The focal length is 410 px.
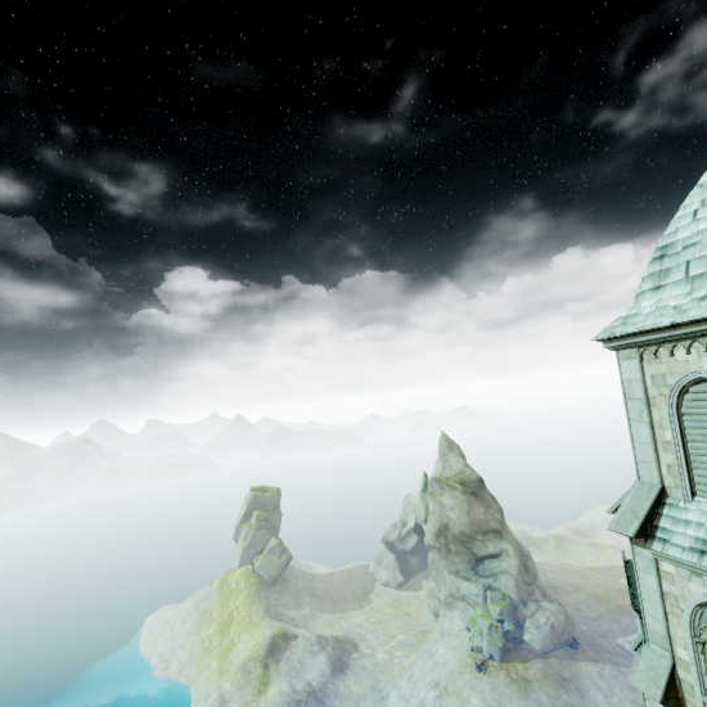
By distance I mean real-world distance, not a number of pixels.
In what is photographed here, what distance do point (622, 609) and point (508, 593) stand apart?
22321 mm

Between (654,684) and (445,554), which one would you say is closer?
(654,684)

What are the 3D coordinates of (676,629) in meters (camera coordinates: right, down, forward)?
(9.53, 8.24, 12.29)

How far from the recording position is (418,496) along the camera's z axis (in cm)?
7500

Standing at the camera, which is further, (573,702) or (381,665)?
(381,665)

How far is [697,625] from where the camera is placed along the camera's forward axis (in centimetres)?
1180

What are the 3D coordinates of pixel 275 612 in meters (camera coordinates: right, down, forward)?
(-13.56, 44.81, 67.68)

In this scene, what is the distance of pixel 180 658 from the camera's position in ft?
216

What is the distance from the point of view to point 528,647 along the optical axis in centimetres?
5311

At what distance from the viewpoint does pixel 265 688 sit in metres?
52.5

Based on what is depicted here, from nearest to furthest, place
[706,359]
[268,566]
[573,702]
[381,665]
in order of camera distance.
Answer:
[706,359], [573,702], [381,665], [268,566]

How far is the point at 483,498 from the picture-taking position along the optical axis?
67380 mm

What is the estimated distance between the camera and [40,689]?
70494 millimetres

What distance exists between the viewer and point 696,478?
40.6ft

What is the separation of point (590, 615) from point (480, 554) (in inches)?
819

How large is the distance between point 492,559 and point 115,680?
6761 cm

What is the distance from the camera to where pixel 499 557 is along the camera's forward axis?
62972mm

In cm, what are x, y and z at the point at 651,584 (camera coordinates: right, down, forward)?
(920, 725, 1292)

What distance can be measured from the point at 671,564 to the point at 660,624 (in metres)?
2.10

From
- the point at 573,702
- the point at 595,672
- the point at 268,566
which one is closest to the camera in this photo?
the point at 573,702

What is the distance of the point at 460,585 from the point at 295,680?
27.0 meters

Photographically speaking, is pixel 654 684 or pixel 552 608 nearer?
pixel 654 684

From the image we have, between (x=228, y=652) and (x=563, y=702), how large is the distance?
46.8 meters
